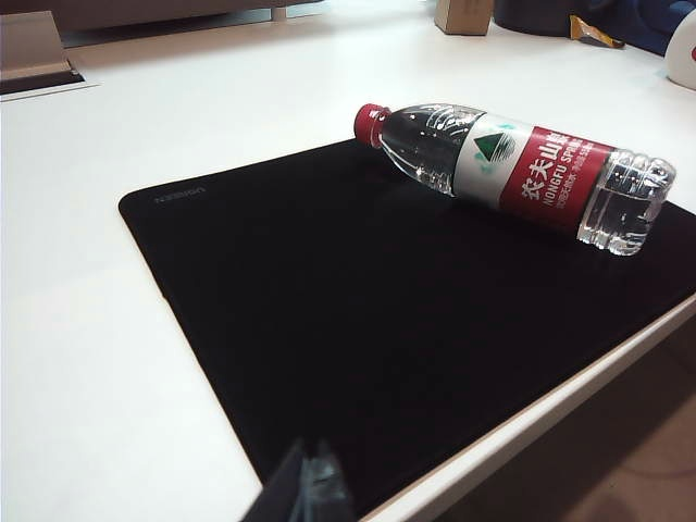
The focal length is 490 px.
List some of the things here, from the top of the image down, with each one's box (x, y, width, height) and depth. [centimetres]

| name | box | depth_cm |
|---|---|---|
| orange snack wrapper | [570, 15, 54, 33] | 74.2 |
| plastic water bottle | [355, 103, 320, 153] | 30.1 |
| black mouse pad | [120, 141, 576, 373] | 28.9 |

